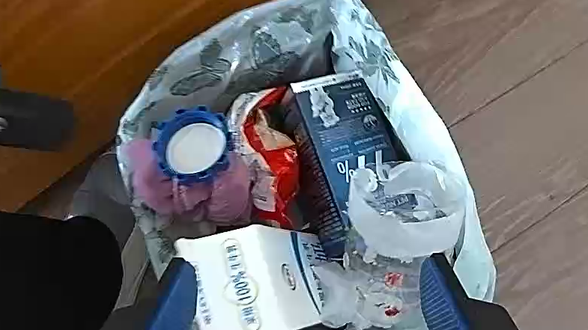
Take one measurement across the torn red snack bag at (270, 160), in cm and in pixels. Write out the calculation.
Actual span ≈ 3.7 cm
Endpoints: (248, 165), (297, 156)
Apparent span = sqrt((297 - 248)^2 + (165 - 156)^2) = 50 px
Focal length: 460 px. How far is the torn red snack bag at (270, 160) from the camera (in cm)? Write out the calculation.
Depth = focal length * actual span / apparent span = 460 * 3.7 / 50 = 34.0 cm
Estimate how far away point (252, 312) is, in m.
0.257
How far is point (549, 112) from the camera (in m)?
0.480
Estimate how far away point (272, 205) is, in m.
0.330
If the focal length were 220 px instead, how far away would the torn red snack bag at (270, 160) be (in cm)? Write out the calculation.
Depth = focal length * actual span / apparent span = 220 * 3.7 / 50 = 16.3 cm
